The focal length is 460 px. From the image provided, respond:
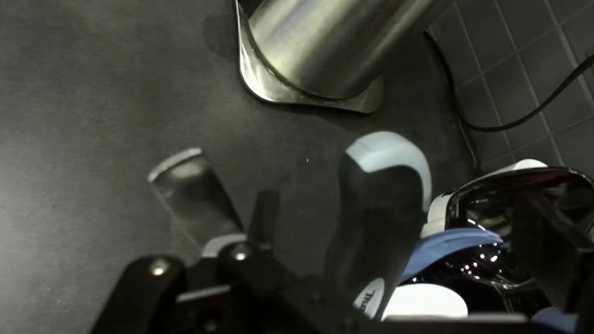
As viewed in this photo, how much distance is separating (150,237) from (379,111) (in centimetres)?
26.6

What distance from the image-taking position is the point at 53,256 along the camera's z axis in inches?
12.17

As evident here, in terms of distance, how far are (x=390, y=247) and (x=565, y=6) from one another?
0.37 metres

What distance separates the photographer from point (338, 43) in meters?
0.36

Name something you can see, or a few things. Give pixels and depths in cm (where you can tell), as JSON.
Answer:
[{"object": "metal handle", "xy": [194, 196]}, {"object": "glossy black utensil", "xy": [486, 203]}, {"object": "kettle", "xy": [345, 28], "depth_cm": 35.2}]

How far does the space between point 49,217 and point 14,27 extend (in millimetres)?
149

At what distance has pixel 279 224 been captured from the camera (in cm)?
39.5

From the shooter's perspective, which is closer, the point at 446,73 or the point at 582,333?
the point at 582,333

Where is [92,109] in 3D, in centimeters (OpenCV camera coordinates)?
(-15.5, -4.4, 35.4)

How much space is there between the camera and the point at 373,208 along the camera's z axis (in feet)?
0.54

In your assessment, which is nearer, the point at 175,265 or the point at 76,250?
the point at 175,265

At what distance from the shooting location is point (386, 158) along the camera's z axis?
156 millimetres

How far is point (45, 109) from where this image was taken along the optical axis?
33.8 centimetres

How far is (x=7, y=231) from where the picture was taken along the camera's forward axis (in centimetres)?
30.2

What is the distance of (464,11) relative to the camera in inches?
20.32

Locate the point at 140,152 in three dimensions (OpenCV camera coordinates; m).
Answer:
(-0.121, -0.011, 0.360)

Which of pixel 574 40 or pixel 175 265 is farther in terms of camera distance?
pixel 574 40

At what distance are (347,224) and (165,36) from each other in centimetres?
30.2
